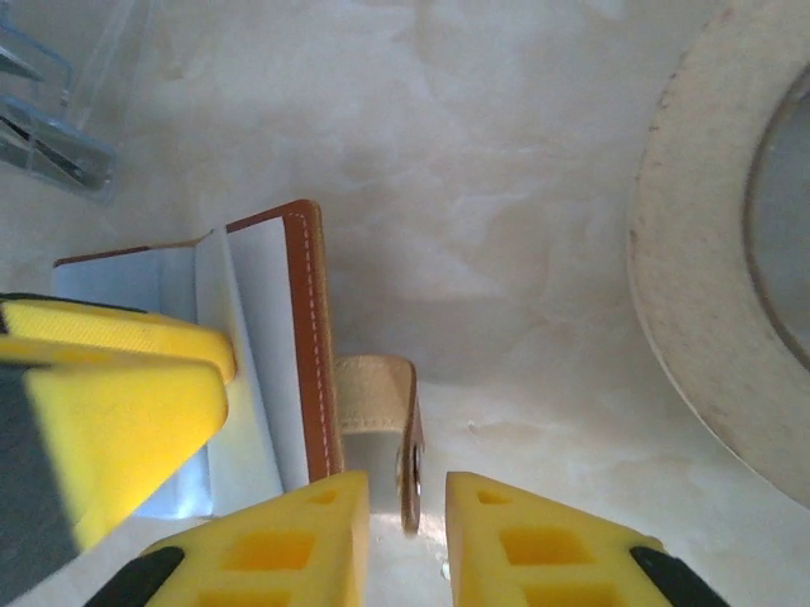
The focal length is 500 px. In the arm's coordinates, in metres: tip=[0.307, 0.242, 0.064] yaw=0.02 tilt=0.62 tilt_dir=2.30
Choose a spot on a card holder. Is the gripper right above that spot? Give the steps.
Card holder: pixel (271, 342)
Spot straight below the gripper: (486, 433)
Gap right in the image ~ -0.049 m
Gap up in the image ~ 0.027 m
Image right, in the arm's axes = (cos(yaw), sin(yaw)) = (cos(0.02), sin(0.02)) = (1.000, 0.020)
Image up, in the arm's axes = (-sin(yaw), cos(yaw)) = (-0.020, 1.000)
Move = gap right * image right + gap up * image up = -0.049 * (1.000, 0.020) + 0.027 * (-0.020, 1.000) = (-0.050, 0.026) m
New position = tip + move = (0.307, 0.242) + (-0.050, 0.026) = (0.257, 0.268) m
Length of the move = sqrt((-0.050)**2 + 0.026**2) = 0.056 m
Lined up (within 0.02 m)? 0.056 >= 0.02, so no
